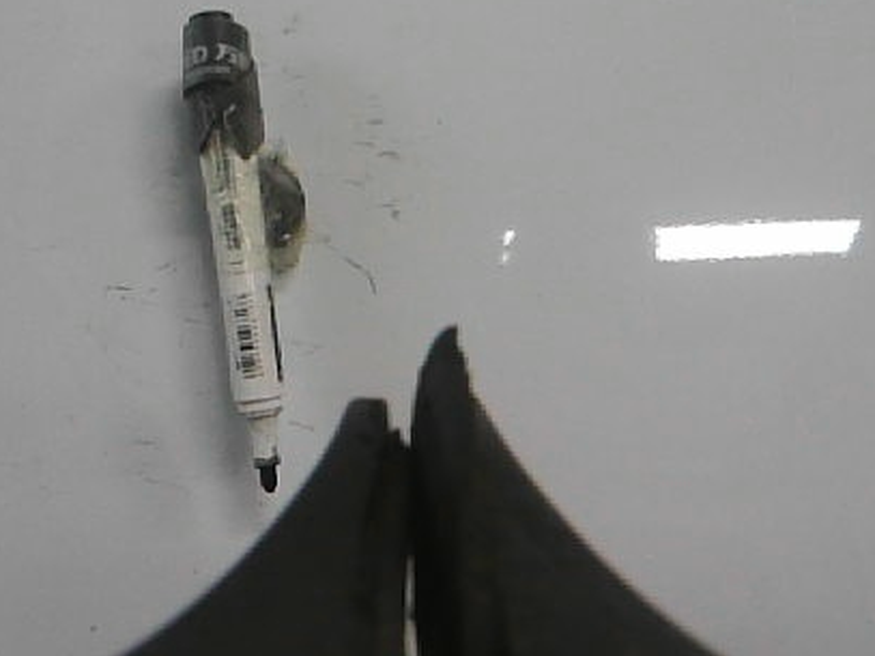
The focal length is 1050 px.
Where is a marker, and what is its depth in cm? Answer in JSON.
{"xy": [218, 65], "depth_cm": 28.5}
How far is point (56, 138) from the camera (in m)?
0.336
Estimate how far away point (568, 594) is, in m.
0.079
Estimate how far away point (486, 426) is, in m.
0.111
